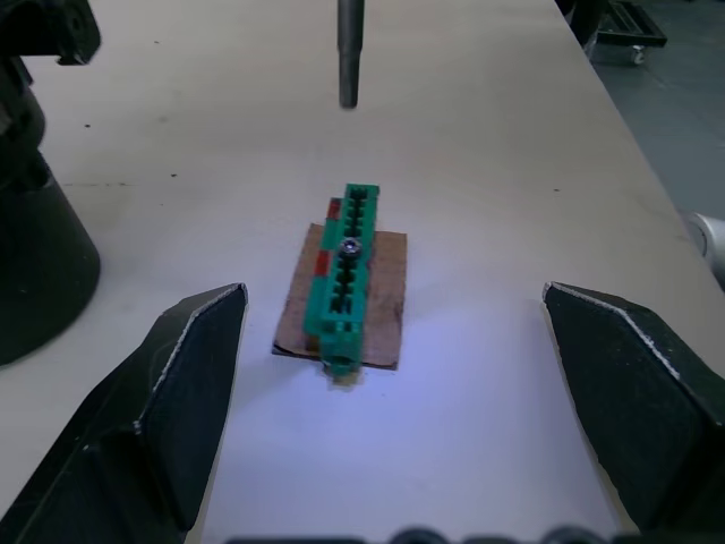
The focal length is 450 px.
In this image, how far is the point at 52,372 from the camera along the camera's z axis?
0.10 meters

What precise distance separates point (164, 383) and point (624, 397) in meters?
0.07

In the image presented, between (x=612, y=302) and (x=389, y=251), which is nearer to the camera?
(x=612, y=302)

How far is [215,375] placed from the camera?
8.3 cm

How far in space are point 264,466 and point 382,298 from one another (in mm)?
45

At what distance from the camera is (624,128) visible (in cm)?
16.8

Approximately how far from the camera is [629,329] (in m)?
0.07

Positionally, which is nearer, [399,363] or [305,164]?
[399,363]

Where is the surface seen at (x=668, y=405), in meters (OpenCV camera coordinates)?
(0.043, 0.019, 0.062)

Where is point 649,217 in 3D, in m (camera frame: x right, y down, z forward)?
(0.087, -0.016, 0.133)

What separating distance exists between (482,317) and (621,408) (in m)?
0.04

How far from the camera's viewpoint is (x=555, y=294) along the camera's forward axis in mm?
101

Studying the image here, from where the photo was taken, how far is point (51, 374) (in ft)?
0.32

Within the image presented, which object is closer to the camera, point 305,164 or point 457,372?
point 457,372

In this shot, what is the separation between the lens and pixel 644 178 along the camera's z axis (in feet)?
0.48

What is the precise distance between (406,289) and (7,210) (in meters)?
0.09

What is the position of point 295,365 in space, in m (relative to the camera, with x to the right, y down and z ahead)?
(-0.015, 0.021, 0.100)

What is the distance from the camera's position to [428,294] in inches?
4.50

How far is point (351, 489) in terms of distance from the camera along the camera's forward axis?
8.4cm

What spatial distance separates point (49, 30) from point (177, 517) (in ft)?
0.26

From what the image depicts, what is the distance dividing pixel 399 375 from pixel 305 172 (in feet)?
0.25
